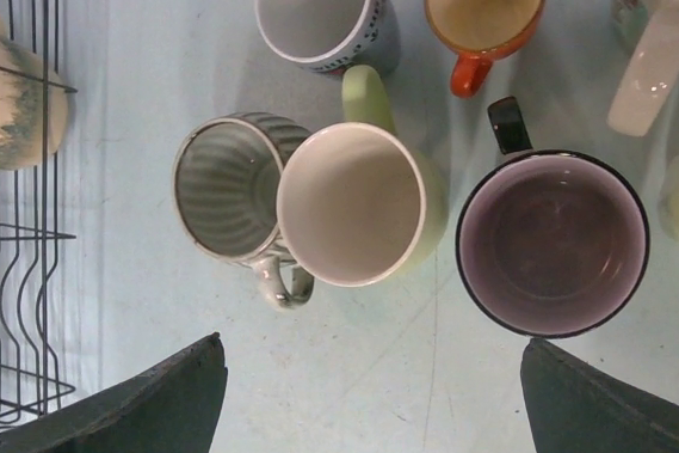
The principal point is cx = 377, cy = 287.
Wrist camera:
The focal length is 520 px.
Operator: What would the camera-frame (x right, y down, z forward) coordinates of the orange handle be, in metres, if you shifted the origin to the gripper's fingertips?
Robot: [0.054, -0.137, 0.131]
